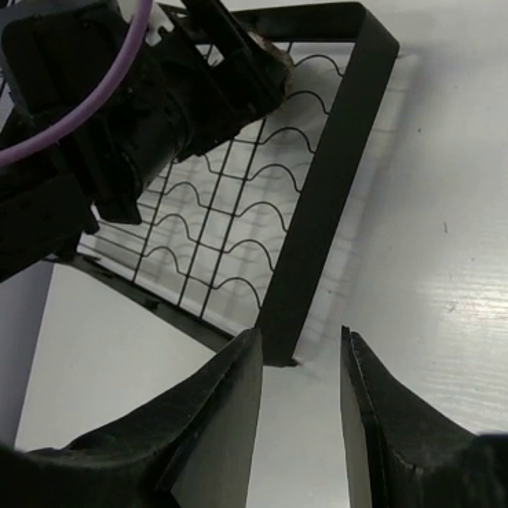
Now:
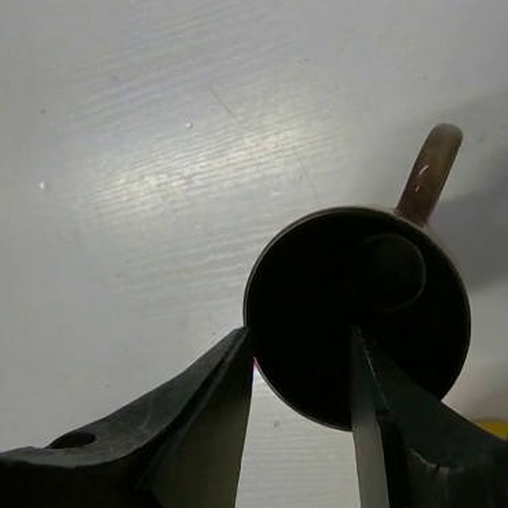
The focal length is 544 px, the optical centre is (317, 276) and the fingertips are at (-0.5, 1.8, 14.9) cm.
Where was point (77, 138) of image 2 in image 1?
[490, 285]
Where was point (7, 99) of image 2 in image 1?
[451, 243]
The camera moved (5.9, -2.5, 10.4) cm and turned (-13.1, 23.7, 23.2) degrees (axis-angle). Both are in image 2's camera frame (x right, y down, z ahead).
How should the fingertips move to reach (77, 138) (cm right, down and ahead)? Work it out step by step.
Match in image 1: (490, 285)
Lens distortion: small
With the camera's turn undone = (490, 285) rotated by (13.1, -23.7, -23.2) degrees = (230, 139)
Shift in x = 230 − 77 = 153 px
Pixels from centre = 230 − 317 = -87 px
Depth = (focal length × move right − pixels from centre × move ahead) ÷ shift = (544 × 5.9 − (-87) × 10.4) ÷ 153 = (3209.6 − (-904.8)) ÷ 153 = 4114.4 ÷ 153 = 26.9 cm
Right of the camera ≈ -12.0 cm
Down from the camera ≈ -6.9 cm
From the fingertips = (right, down, depth) − fingertips = (-12.0, -6.9, 26.9) − (-0.5, 1.8, 14.9) = (-11.5, -8.7, 12.0) cm
Between the fingers? no
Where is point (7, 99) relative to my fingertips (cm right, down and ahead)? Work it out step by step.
Match in image 1: (451, 243)
Lens distortion: small
With the camera's turn undone = (451, 243) rotated by (13.1, -23.7, -23.2) degrees = (177, 110)
Shift in x = 177 − 7 = 170 px
Pixels from centre = 177 − 317 = -140 px
Depth = (focal length × move right − pixels from centre × move ahead) ÷ shift = (544 × 5.9 − (-140) × 10.4) ÷ 170 = (3209.6 − (-1456)) ÷ 170 = 4665.6 ÷ 170 = 27.4 cm
Right of the camera ≈ -15.8 cm
Down from the camera ≈ -9.0 cm
From the fingertips = (right, down, depth) − fingertips = (-15.8, -9.0, 27.4) − (-0.5, 1.8, 14.9) = (-15.3, -10.8, 12.5) cm
Between the fingers? no
